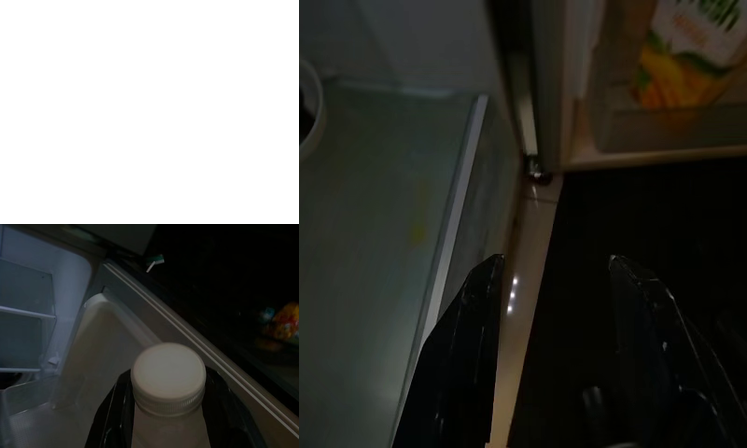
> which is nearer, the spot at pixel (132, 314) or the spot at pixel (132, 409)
The spot at pixel (132, 409)
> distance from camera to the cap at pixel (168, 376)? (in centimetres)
8.3 cm
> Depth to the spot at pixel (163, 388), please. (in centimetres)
7.9 cm
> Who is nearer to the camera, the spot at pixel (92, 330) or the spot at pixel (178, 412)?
The spot at pixel (178, 412)
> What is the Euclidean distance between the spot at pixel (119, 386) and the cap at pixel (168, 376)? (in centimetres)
2.2 cm
